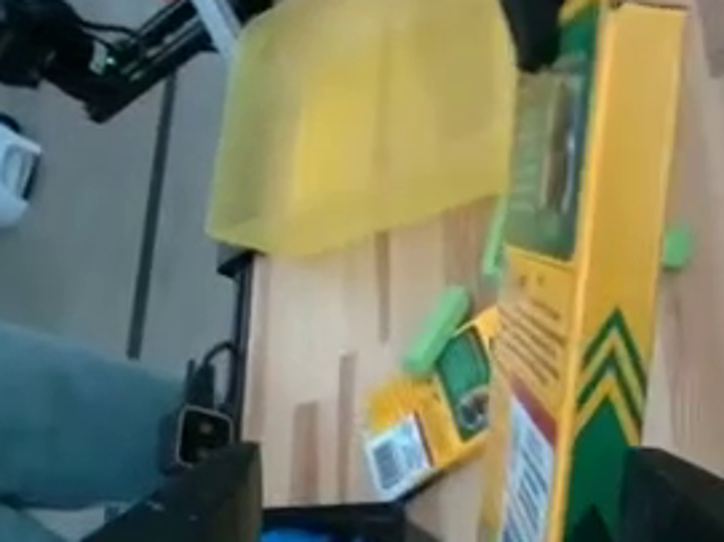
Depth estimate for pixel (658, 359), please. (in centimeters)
That's 42.3 centimeters.
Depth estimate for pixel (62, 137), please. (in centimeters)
That's 319.1 centimeters.
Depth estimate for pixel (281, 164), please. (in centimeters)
That's 69.2 centimeters.
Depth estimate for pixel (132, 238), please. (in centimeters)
That's 257.5 centimeters.
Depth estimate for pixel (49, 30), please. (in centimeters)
That's 88.3 centimeters.
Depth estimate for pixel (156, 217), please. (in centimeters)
That's 253.3 centimeters.
